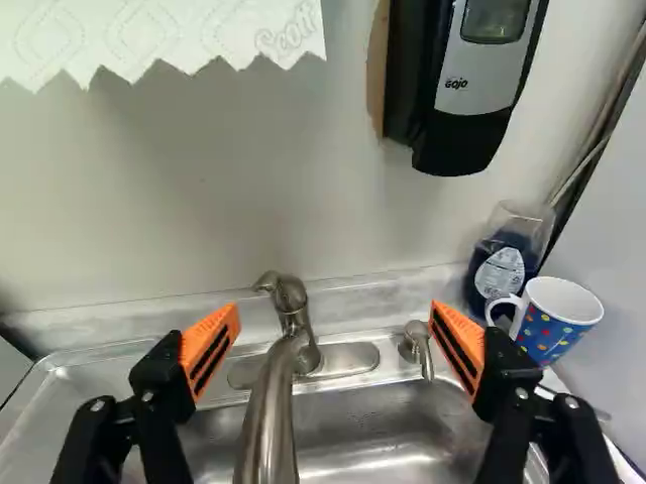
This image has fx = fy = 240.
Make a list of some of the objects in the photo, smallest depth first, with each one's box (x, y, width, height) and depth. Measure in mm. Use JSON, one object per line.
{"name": "metal faucet", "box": [233, 271, 88, 213], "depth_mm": 162}
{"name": "black soap dispenser", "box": [384, 0, 164, 176], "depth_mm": 202}
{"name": "polka dot mug", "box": [484, 276, 120, 90], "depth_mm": 305}
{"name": "blue dish soap bottle", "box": [463, 201, 92, 119], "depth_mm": 352}
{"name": "metal faucet", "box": [398, 320, 36, 62], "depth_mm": 417}
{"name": "stainless steel sink", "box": [0, 329, 547, 155], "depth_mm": 437}

